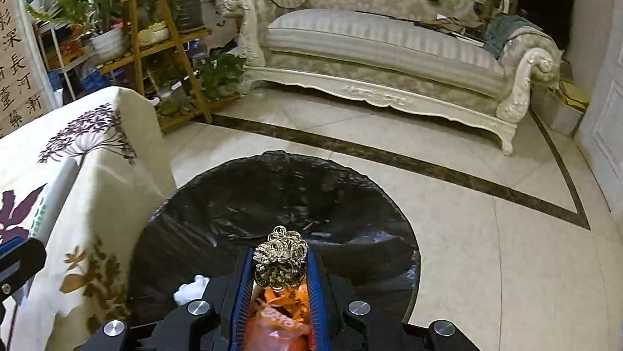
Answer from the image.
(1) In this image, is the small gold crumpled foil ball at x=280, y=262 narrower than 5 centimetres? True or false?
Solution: true
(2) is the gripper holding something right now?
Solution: Yes, a scrunched metallic-looking mesh ball is between the jaws.
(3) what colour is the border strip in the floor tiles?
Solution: dark brown
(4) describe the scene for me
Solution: A gripper is over a round bin with a plastic liner and some rubbish in it, in a tiled living room. There's a carved sofa at the back, potted plants on a stand at the upper left, and a table with a plant-print cloth on the left.
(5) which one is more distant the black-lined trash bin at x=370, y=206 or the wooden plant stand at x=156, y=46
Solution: the wooden plant stand
